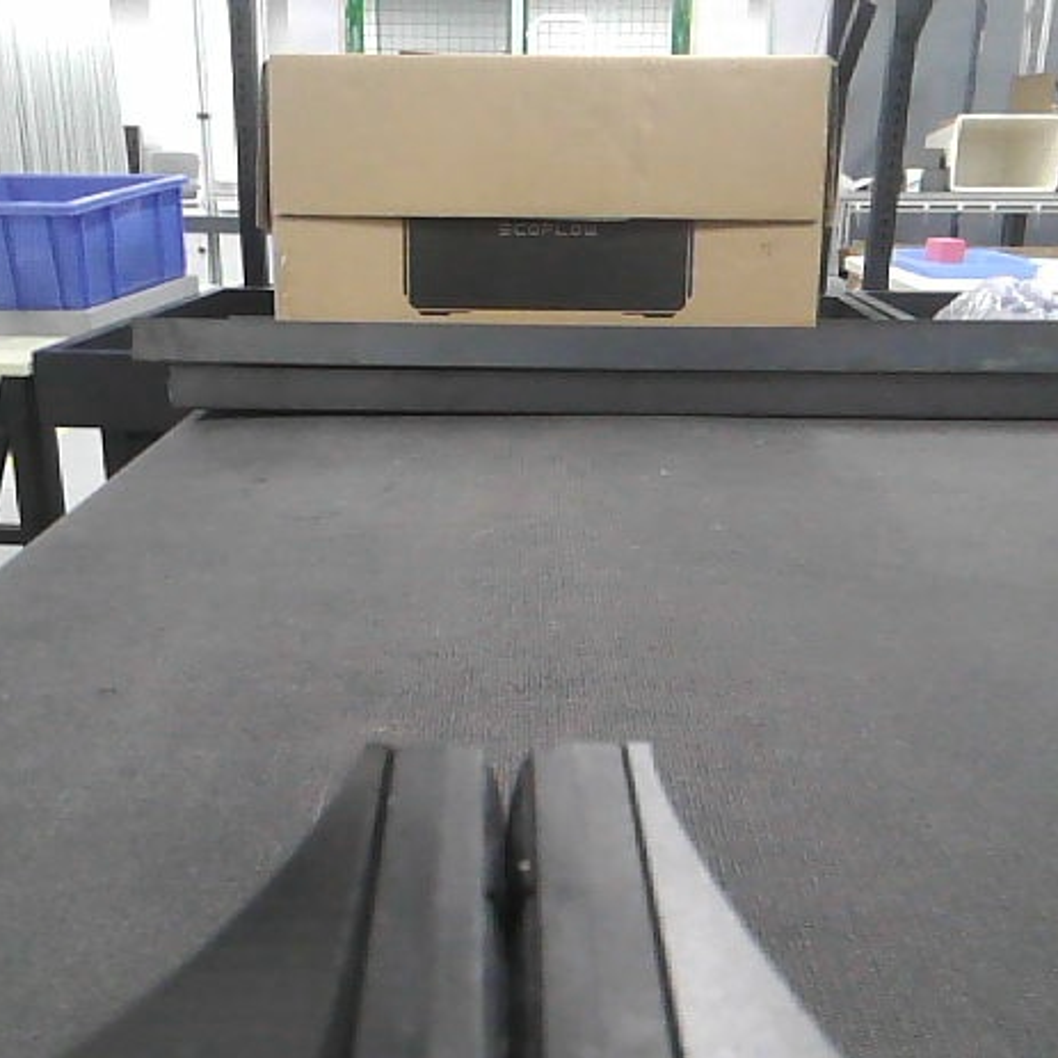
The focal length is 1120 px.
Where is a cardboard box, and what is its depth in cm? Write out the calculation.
Position in the image: (449, 188)
Endpoints: (270, 188), (823, 191)
Span in the image = √((823 − 270)² + (191 − 188)²) = 553 px
Actual span ≈ 45.1 cm
Distance = focal length × actual span ÷ span in the image = 1120 × 45.1 ÷ 553 = 91.3 cm
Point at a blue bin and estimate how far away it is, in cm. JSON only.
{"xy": [58, 241], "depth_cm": 142.4}
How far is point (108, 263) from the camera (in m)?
1.512
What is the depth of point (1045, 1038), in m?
0.303
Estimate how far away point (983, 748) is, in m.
0.445
